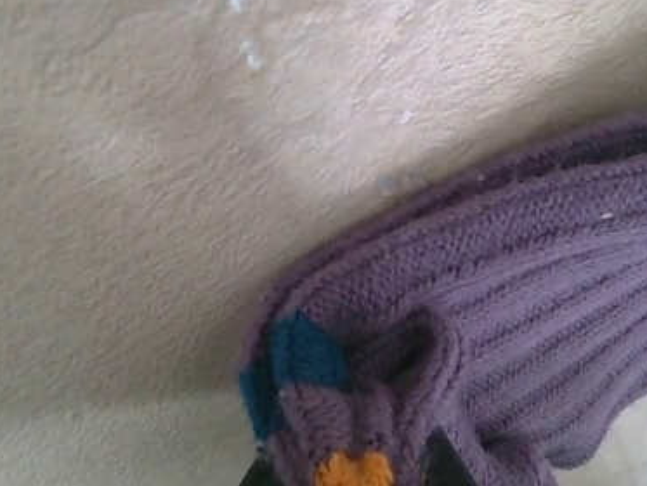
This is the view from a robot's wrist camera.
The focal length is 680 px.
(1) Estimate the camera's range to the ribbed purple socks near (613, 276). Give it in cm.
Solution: Its depth is about 10.7 cm.
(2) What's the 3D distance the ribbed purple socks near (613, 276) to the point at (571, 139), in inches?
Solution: I get 1.1 in.
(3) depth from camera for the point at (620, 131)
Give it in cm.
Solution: Somewhere near 9.2 cm.
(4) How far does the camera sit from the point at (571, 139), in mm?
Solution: Depth: 91 mm.
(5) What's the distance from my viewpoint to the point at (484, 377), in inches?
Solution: Roughly 4.2 in from the viewpoint.
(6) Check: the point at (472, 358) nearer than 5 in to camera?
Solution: Yes.
